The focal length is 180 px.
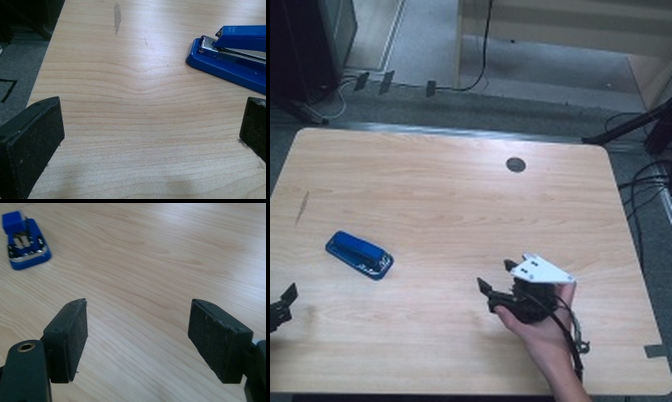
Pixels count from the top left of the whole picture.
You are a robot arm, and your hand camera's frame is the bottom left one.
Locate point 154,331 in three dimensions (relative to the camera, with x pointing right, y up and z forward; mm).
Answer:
(21, -29, 184)

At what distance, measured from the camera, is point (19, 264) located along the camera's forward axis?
0.24 metres

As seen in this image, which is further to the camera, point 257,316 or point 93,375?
point 257,316

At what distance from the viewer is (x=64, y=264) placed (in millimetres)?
255

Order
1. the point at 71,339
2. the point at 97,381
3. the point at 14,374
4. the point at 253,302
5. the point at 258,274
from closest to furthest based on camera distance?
the point at 14,374 → the point at 71,339 → the point at 97,381 → the point at 253,302 → the point at 258,274

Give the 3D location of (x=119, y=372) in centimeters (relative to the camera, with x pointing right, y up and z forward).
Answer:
(-1.2, -6.2, 15.8)

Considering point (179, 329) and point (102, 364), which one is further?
point (179, 329)

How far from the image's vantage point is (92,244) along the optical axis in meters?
0.28

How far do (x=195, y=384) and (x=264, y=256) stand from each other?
0.701 feet

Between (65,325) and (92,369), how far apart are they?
0.10 metres

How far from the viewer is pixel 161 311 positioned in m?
0.20

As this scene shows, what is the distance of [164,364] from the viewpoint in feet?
0.53

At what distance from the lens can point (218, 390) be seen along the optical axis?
14.8 centimetres

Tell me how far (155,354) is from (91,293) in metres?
0.10

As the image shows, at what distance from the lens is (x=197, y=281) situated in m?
0.23

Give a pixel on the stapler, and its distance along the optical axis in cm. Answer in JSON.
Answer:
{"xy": [25, 242], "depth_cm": 24.7}

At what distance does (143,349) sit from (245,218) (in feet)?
1.01

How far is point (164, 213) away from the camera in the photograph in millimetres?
347
